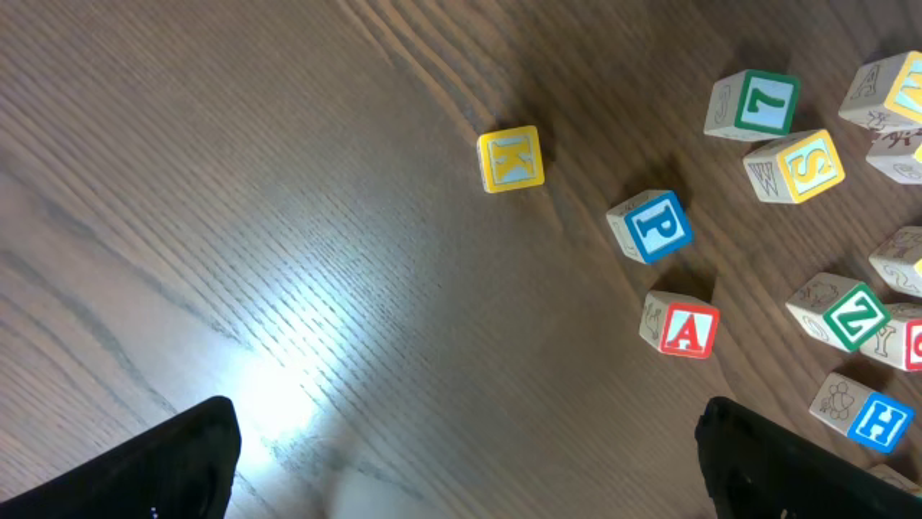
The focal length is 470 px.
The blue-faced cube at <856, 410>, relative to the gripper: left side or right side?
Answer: right
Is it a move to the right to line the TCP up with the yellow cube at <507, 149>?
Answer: yes
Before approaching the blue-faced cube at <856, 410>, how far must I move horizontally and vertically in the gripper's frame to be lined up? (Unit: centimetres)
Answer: Move 22.7 centimetres right and 12.3 centimetres down.
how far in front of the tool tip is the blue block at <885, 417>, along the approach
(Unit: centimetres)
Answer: The blue block at <885, 417>: 13.0 centimetres.
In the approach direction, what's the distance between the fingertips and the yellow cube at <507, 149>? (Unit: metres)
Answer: 0.169 metres ahead.
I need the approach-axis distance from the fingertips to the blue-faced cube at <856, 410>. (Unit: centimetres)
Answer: 13.2 centimetres.
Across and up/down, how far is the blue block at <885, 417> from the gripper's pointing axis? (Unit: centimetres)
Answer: The gripper should go 24.3 centimetres right and 12.6 centimetres down.
